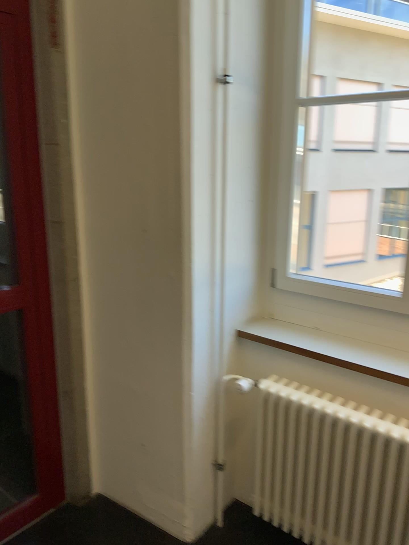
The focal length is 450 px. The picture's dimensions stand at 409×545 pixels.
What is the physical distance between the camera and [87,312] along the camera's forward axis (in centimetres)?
200

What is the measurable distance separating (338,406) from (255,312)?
634 mm

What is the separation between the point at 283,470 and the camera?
1.78 meters

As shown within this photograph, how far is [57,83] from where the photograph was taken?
5.81 feet

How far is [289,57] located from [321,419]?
1418 mm

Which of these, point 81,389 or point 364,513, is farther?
point 81,389

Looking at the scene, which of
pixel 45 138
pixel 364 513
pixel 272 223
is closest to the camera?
pixel 364 513

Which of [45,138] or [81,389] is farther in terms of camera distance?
[81,389]

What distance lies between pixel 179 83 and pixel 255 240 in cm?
80

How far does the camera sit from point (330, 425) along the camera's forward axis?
1.62m

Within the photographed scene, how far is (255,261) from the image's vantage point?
81.9 inches

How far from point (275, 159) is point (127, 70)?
71 centimetres

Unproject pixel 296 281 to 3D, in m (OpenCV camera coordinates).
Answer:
(0.41, 0.06, 1.99)

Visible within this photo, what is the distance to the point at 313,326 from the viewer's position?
1973 millimetres

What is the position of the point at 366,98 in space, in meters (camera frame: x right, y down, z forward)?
(0.59, -0.62, 1.66)

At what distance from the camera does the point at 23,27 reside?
1689 millimetres

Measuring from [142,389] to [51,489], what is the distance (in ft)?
2.37

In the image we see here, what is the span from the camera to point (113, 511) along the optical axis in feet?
6.92

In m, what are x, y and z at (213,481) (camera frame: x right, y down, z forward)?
(0.04, 1.00, 2.12)

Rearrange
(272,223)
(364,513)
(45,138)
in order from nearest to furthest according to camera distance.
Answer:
(364,513) → (45,138) → (272,223)

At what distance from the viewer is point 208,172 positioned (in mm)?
1722

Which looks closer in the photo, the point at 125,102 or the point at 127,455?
the point at 125,102

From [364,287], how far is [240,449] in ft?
2.87
